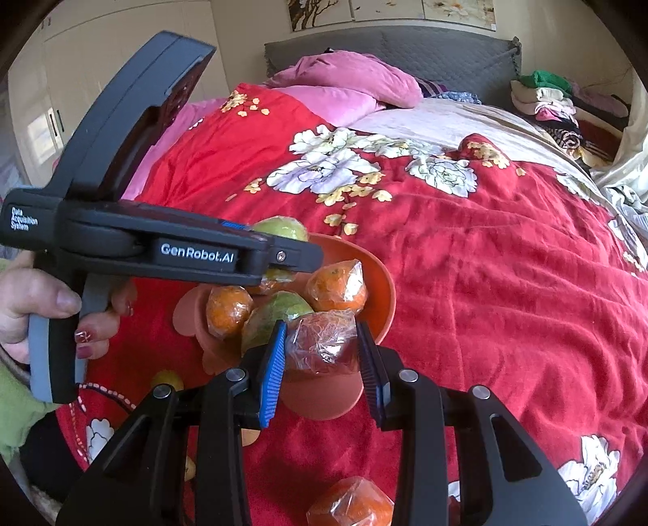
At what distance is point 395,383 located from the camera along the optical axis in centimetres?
7.4

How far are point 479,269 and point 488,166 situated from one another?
21.3 centimetres

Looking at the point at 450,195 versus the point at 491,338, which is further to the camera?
the point at 450,195

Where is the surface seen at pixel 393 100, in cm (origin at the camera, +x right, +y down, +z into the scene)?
(28.2, -64.5, 78.0)

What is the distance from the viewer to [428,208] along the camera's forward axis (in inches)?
9.03

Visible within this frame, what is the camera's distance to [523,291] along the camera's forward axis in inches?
5.43

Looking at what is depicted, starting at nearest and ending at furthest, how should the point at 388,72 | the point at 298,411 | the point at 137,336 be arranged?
the point at 298,411
the point at 137,336
the point at 388,72

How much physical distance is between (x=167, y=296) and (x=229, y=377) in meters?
0.17

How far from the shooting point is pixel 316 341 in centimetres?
10.5

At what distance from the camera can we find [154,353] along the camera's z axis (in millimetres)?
161

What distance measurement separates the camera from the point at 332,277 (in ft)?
0.52

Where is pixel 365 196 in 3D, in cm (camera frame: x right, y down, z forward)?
(4.8, -7.6, 26.2)

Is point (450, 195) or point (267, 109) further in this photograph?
point (267, 109)

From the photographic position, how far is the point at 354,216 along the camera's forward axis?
0.793ft

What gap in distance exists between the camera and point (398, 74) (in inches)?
27.59

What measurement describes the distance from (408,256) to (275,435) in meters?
0.16

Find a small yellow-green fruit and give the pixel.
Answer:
(167, 380)

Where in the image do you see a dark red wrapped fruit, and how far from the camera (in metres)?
(321, 344), 0.104 metres

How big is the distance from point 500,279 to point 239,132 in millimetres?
443
